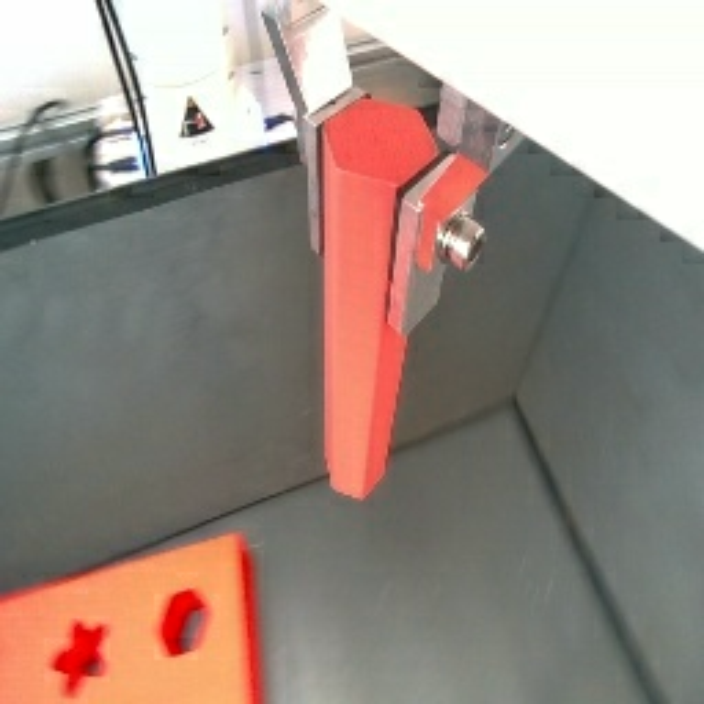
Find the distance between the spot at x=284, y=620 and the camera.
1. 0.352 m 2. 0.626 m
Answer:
1
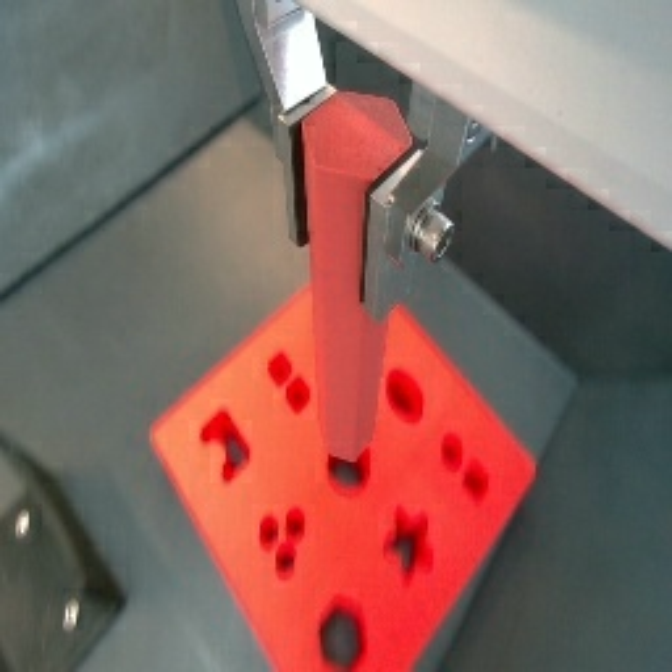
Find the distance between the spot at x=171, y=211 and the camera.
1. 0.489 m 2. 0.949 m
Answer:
1
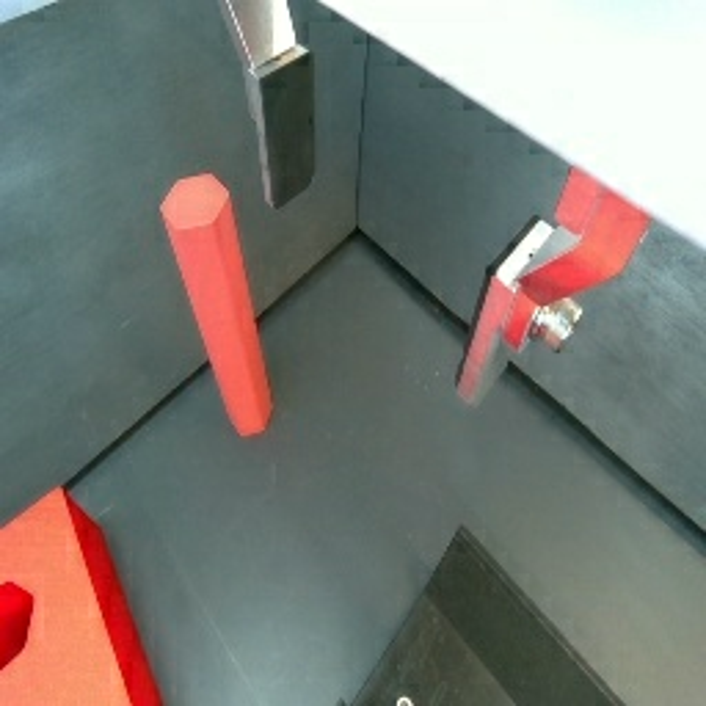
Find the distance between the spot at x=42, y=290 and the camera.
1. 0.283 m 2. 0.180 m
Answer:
1
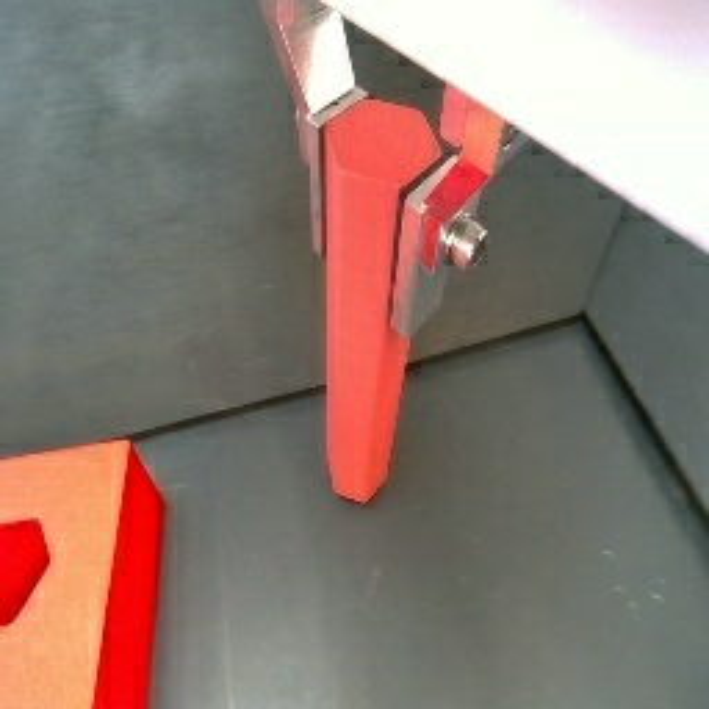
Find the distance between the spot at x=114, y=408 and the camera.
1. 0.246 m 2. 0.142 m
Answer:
1
